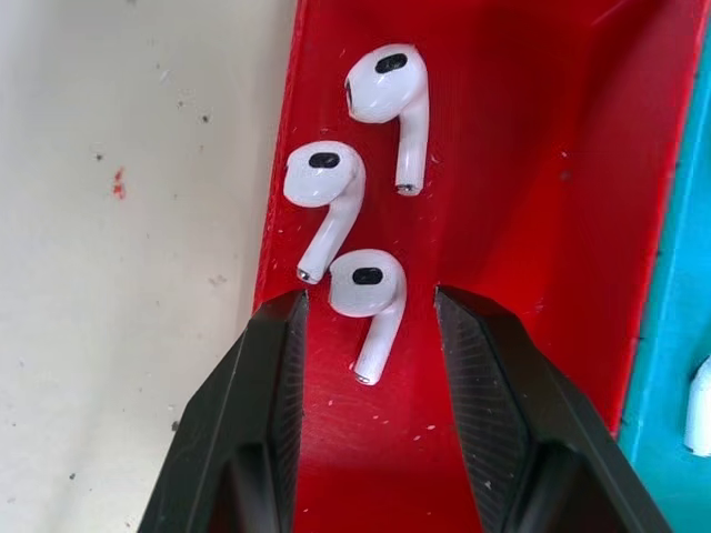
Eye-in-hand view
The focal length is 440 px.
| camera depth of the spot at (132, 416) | 12.6 centimetres. |
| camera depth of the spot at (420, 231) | 11.9 centimetres. |
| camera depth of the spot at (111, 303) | 12.3 centimetres. |
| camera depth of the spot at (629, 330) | 9.2 centimetres. |
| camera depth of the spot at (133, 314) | 12.4 centimetres. |
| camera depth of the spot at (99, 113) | 11.9 centimetres. |
